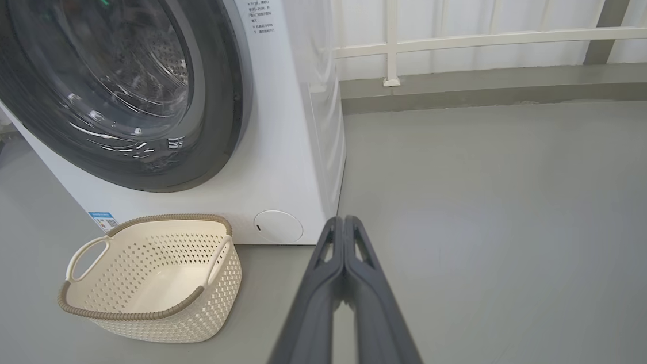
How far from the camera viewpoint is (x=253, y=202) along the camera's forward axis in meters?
0.57

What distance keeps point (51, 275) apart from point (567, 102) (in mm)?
1775

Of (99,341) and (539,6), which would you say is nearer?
(99,341)

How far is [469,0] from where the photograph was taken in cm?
99.9

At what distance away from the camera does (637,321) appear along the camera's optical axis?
413mm

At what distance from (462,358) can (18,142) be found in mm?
2106

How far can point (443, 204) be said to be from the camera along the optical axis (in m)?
0.70

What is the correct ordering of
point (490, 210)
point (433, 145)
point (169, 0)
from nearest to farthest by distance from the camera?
point (169, 0) < point (490, 210) < point (433, 145)

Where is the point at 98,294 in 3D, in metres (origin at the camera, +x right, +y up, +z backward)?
(-0.433, -0.216, -0.544)

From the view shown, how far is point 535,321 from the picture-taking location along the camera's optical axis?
0.45m

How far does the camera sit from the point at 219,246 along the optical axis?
1.625 feet

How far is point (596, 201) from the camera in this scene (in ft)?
2.06

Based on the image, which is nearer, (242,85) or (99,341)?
(242,85)

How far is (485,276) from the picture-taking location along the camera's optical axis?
527 millimetres

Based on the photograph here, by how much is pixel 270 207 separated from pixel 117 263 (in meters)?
0.34

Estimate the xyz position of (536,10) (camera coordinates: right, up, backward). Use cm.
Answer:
(80.0, 64.5, -99.2)

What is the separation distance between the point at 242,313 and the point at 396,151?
0.68 metres

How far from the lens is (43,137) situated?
0.50 metres

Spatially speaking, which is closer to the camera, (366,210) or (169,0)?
(169,0)

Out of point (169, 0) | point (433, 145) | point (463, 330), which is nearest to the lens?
point (169, 0)

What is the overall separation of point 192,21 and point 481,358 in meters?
0.62

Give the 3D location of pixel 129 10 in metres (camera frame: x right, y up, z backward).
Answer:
(-0.286, 0.254, -0.408)

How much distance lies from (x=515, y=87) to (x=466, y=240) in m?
0.81
